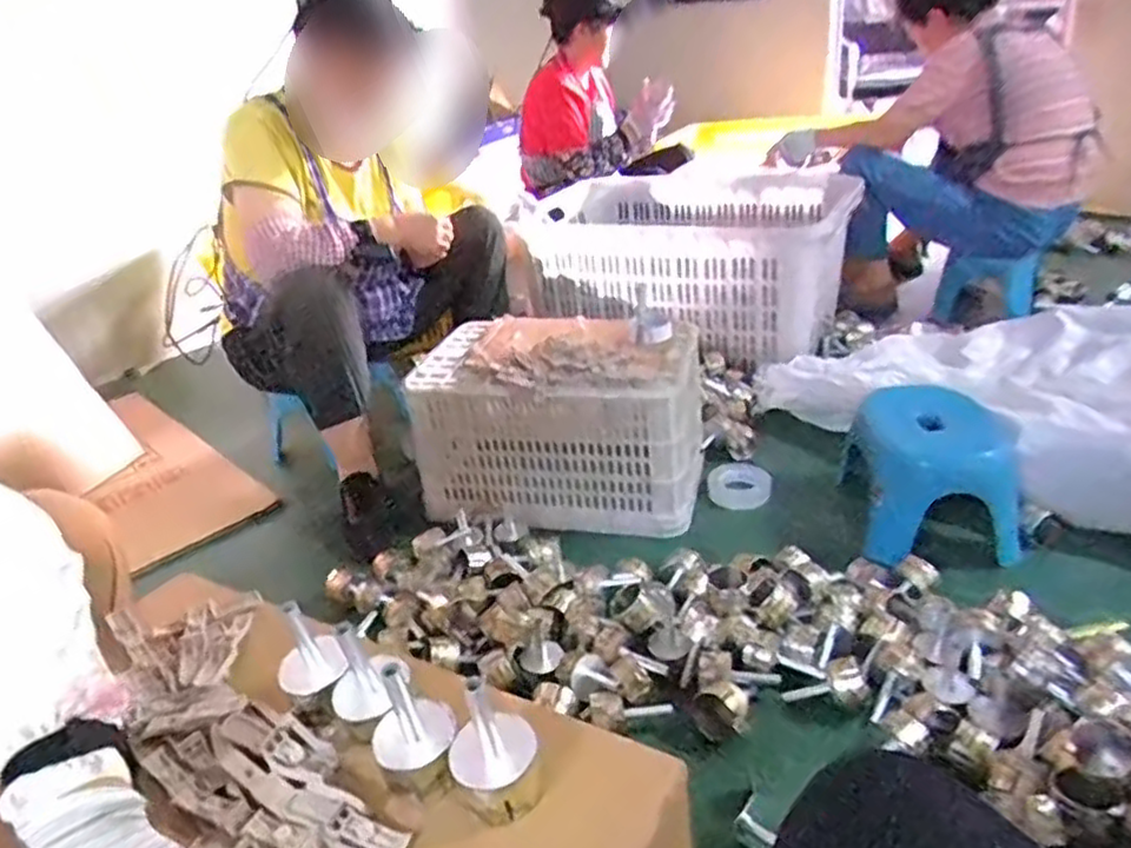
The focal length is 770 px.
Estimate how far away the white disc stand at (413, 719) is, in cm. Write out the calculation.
Endpoints: (404, 664), (390, 785)
Physical size ≈ 8.8 cm
Apparent size = √((404 − 390)² + (785 − 664)²) = 122 px
Distance = focal length × physical size / apparent size = 770 × 8.8 / 122 = 55.5 cm
